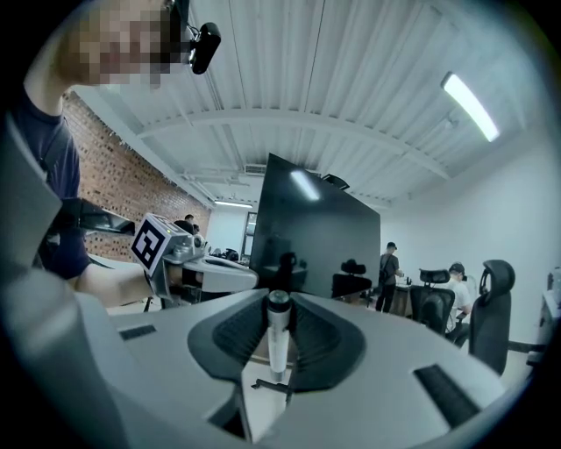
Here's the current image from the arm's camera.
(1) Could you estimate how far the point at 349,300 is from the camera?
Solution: About 99.4 cm.
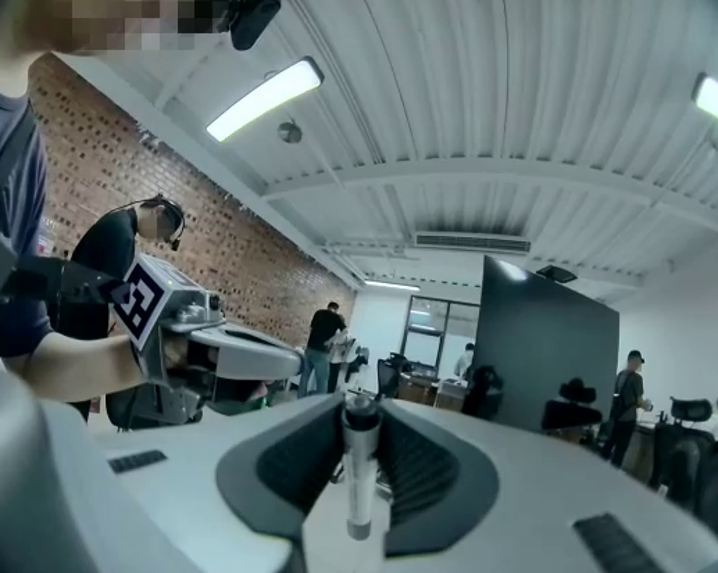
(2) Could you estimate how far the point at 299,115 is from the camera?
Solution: About 153.5 cm.
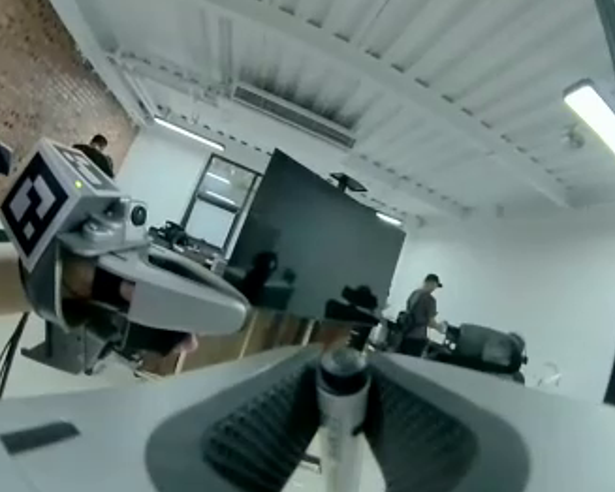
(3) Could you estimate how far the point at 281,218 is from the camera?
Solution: About 128.6 cm.
